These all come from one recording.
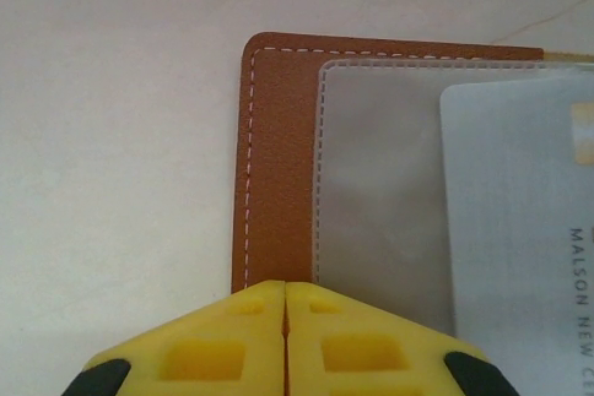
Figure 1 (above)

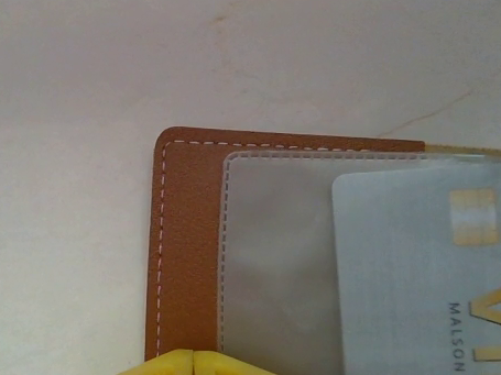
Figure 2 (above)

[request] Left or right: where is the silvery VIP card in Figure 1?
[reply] right
